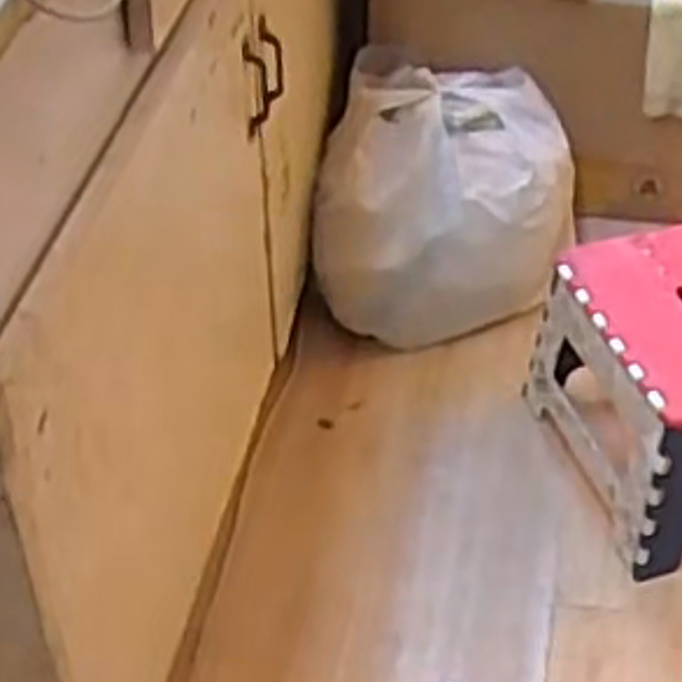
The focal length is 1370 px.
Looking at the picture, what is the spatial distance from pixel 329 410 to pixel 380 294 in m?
0.16

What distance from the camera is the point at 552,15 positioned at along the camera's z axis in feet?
5.42

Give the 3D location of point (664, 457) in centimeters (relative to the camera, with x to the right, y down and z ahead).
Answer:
(30.2, 10.9, 125.5)

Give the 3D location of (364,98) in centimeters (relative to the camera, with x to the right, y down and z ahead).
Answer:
(2.9, -29.6, 168.3)

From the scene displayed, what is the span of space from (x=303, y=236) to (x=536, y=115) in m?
0.34

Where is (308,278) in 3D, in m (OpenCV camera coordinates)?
(-0.038, -0.074, 1.636)

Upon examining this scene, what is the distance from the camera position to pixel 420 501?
56.41 inches

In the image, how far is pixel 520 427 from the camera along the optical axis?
1542 mm

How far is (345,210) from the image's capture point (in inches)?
63.32

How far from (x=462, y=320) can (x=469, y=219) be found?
0.442 ft

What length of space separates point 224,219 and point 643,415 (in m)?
0.48

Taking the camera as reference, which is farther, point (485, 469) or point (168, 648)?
point (485, 469)

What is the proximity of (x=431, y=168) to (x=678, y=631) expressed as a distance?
1.924 feet

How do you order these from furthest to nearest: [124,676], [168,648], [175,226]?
1. [175,226]
2. [168,648]
3. [124,676]

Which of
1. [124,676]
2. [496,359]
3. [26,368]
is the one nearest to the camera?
[26,368]

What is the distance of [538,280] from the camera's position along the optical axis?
1621mm

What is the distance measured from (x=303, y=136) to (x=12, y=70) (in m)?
0.28

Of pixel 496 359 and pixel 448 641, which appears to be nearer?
pixel 448 641

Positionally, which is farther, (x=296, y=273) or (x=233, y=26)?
(x=296, y=273)

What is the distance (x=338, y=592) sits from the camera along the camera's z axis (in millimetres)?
1341

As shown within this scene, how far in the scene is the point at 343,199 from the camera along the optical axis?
63.55 inches

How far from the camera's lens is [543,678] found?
1.24 m

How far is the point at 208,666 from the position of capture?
1261 millimetres
